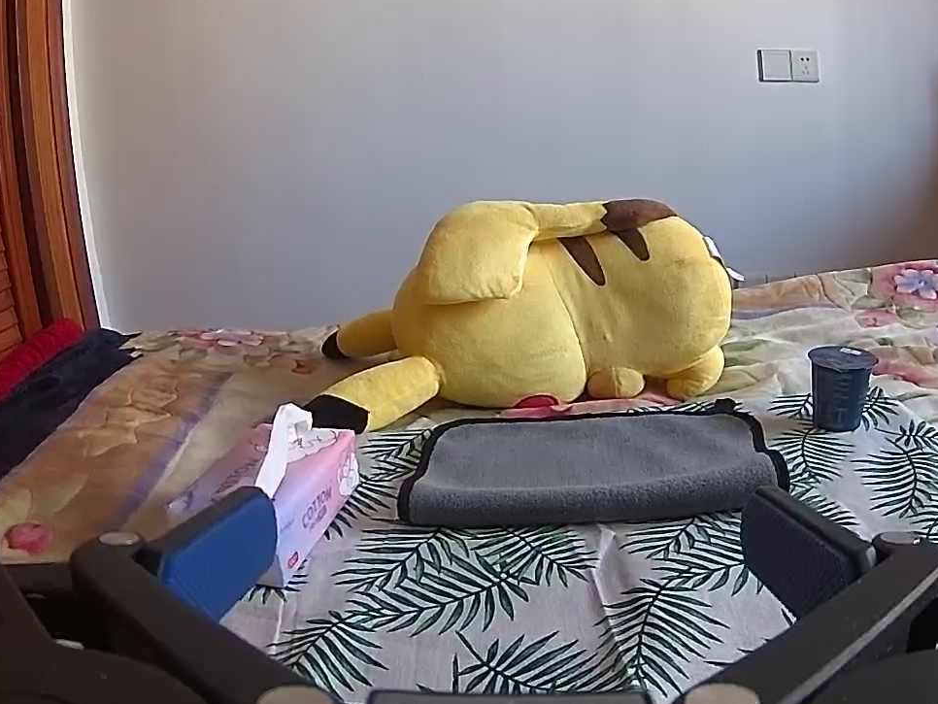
Is the list [the yellow plush toy located at <566, 319>, the dark blue cup located at <838, 387>] already sorted by image x from smallest to largest, with x growing rightward?
[a] no
[b] yes
Answer: b
If a scanner read the photo column by column starting from the left, which would it reach first: the dark blue cup located at <838, 387> or the yellow plush toy located at <566, 319>?
[a] the dark blue cup
[b] the yellow plush toy
Answer: b
